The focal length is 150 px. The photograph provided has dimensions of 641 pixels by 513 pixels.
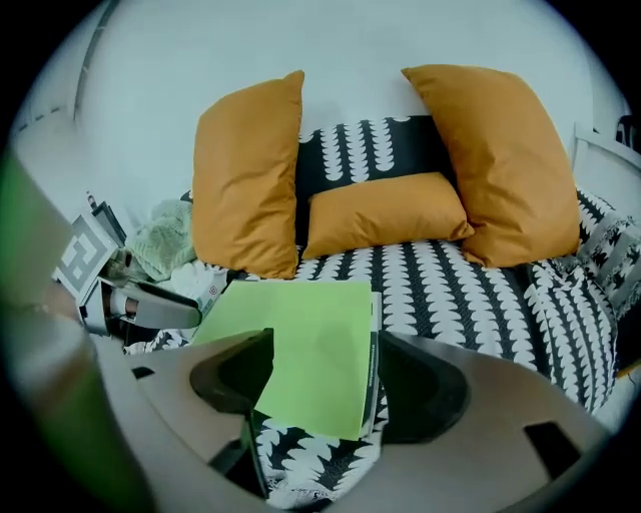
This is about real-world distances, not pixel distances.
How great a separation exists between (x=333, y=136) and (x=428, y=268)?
0.392m

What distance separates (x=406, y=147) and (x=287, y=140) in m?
0.287

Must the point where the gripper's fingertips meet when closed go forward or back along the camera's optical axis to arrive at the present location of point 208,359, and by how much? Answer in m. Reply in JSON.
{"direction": "back", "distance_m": 0.062}

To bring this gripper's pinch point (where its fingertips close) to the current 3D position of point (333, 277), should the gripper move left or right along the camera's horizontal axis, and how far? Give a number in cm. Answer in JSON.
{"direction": "right", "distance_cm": 2.6}

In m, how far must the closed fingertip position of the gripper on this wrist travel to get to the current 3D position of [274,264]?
0.241

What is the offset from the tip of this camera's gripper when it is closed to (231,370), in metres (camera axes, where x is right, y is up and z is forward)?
(-0.033, 0.003, -0.055)

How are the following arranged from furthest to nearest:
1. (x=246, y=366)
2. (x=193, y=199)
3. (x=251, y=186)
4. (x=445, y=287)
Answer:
(x=193, y=199) → (x=251, y=186) → (x=445, y=287) → (x=246, y=366)

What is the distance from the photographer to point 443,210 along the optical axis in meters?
0.238

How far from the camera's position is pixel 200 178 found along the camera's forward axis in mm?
289

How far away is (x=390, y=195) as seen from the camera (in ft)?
0.900

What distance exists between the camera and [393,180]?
294 millimetres

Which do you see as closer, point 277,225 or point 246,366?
point 246,366

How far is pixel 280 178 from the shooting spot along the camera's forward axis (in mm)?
296

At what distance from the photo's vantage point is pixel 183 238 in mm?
474

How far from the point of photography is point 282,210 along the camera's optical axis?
0.317 meters

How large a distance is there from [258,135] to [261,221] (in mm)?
185

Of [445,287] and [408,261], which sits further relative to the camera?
[408,261]

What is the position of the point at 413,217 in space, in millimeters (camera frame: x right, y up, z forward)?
(171, 75, 260)

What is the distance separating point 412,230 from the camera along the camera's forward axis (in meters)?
0.275

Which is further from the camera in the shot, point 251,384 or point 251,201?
point 251,201

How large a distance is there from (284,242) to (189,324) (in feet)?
0.755

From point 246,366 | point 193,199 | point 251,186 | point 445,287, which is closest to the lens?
point 246,366

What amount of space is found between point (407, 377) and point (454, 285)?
23.7cm

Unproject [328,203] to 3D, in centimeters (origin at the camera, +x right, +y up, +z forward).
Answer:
(1.0, 11.9, 32.8)

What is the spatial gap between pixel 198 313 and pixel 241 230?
19.3 cm

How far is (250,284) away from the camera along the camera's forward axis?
249mm

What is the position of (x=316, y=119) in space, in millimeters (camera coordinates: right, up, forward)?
(-20, 406, 356)
